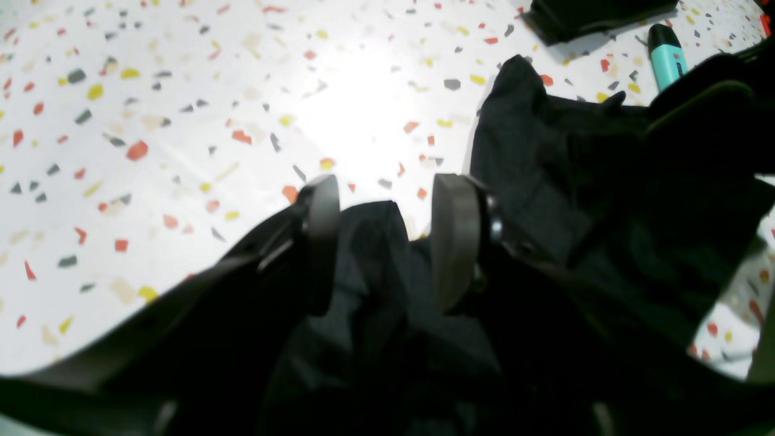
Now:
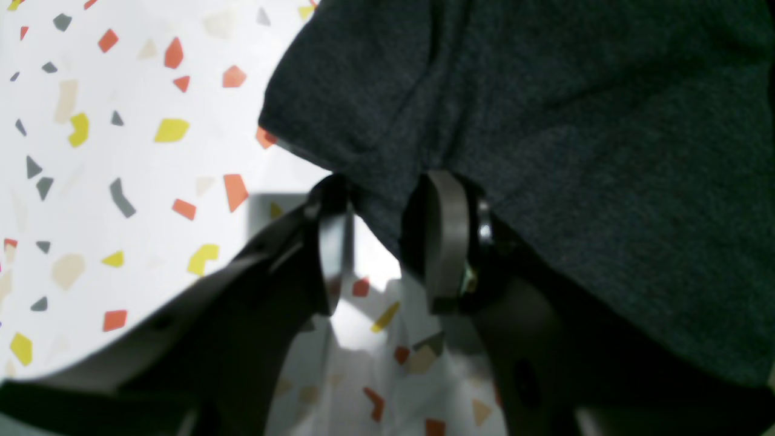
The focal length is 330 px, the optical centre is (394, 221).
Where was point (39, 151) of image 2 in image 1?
out of view
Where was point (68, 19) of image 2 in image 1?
out of view
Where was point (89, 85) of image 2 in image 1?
out of view
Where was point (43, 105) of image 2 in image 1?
out of view
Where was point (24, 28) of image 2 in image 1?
out of view
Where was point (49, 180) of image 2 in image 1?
out of view
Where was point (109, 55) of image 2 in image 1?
out of view
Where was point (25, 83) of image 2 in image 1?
out of view
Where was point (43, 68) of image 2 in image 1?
out of view
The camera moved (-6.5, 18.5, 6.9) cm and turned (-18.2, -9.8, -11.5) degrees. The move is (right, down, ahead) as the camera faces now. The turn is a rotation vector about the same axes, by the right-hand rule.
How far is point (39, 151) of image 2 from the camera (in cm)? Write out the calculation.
Same point in image 1: out of view, so can't triangulate
Depth by eye ≈ 11.1 cm
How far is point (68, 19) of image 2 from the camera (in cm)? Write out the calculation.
Same point in image 1: out of view, so can't triangulate
Depth by eye ≈ 11.3 cm
